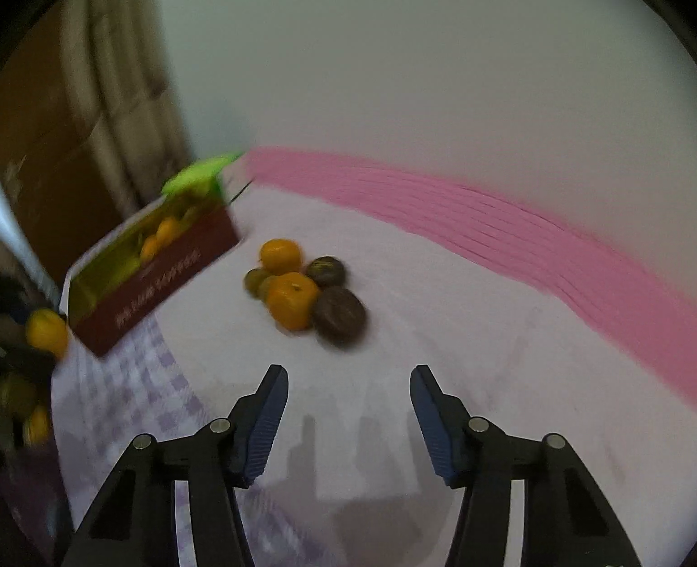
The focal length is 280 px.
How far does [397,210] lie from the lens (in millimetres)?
318

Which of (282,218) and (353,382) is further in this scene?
(282,218)

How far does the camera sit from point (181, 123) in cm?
95.0

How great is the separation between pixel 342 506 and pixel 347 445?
0.127 ft

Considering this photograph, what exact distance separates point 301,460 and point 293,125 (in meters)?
0.594

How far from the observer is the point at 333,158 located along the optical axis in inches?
19.04

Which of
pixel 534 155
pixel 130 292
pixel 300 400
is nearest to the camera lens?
pixel 300 400

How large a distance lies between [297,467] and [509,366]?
0.497ft

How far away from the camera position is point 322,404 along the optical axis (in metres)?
0.165

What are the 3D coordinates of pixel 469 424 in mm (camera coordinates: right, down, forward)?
(38, 43, 73)

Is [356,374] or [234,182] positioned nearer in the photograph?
[356,374]

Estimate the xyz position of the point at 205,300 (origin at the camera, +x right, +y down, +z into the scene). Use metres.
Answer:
(-0.138, 0.015, 0.246)

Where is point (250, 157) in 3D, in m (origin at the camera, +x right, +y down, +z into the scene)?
(-0.233, -0.302, 0.591)

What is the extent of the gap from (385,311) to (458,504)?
147 millimetres

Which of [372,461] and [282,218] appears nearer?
[372,461]

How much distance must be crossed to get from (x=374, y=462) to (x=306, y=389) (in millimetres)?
66

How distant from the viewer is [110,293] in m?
0.202

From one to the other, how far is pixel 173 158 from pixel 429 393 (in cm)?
139.2

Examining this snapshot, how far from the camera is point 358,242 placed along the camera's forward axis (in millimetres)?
282

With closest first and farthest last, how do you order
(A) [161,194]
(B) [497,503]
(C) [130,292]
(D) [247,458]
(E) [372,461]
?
1. (B) [497,503]
2. (D) [247,458]
3. (E) [372,461]
4. (C) [130,292]
5. (A) [161,194]

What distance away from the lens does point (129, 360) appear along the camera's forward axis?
0.201m

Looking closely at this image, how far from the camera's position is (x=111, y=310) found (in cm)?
20.6

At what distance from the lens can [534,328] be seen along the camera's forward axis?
177 mm
